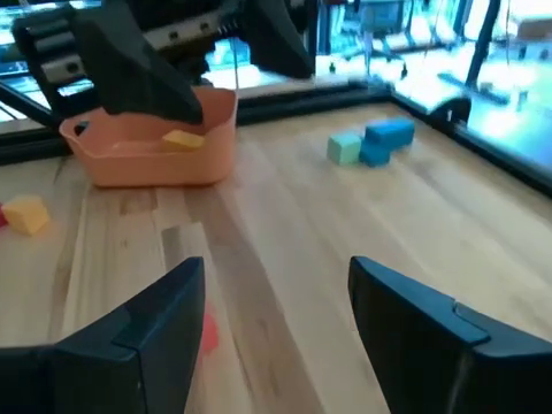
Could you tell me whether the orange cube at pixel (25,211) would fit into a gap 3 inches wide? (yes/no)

Yes

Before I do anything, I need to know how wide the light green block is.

~1.7 inches

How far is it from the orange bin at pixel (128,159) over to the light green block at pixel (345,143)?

~10.5 inches

